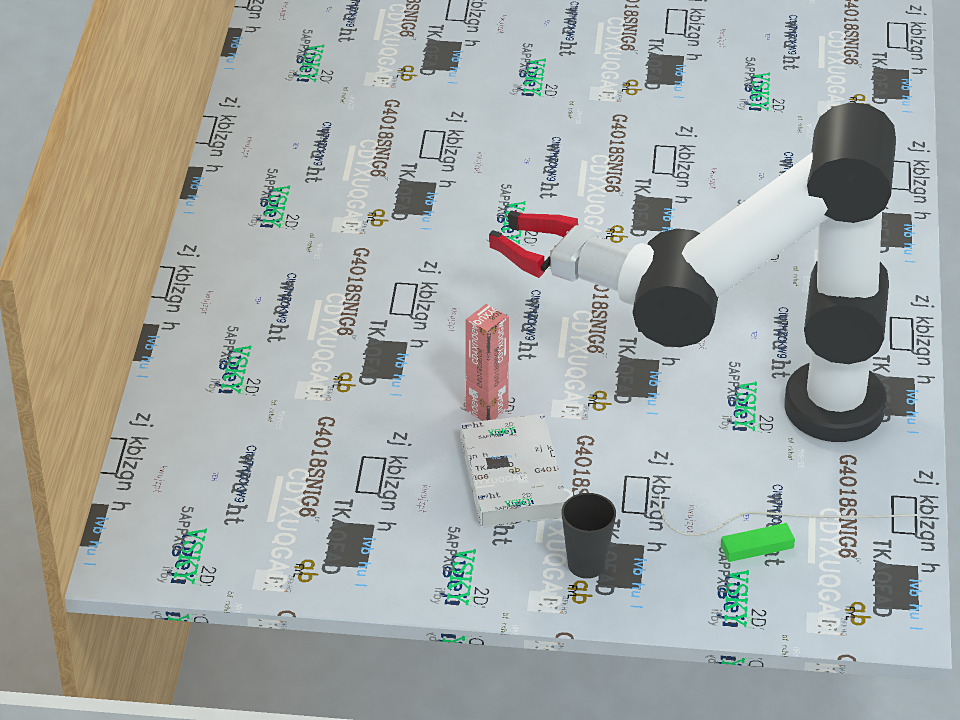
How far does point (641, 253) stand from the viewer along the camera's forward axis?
11.981 feet

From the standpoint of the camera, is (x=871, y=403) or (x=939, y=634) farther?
(x=871, y=403)

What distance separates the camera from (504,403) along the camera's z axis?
3887 mm

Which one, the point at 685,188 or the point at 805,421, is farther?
the point at 685,188

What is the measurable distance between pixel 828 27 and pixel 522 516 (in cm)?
125.9

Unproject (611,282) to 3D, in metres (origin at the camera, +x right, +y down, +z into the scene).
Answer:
(0.178, -0.105, 3.675)

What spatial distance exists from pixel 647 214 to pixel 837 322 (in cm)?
58.2

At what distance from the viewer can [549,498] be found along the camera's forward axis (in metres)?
3.728

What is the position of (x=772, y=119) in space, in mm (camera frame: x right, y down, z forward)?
(473, -389, 4390)

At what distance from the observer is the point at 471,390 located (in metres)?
3.860

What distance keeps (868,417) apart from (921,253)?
1.360ft

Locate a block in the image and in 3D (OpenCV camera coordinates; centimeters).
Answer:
(757,542), at (37.6, 24.8, 368.7)

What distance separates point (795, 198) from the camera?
3.573 m

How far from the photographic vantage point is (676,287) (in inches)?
140.89

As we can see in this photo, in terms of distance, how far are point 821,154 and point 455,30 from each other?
116.1 centimetres

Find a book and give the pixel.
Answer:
[512, 470]

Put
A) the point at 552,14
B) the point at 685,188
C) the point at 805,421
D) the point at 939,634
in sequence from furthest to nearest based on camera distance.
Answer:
the point at 552,14 → the point at 685,188 → the point at 805,421 → the point at 939,634

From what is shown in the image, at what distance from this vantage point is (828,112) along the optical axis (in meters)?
3.612

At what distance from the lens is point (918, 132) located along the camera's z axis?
14.324 ft
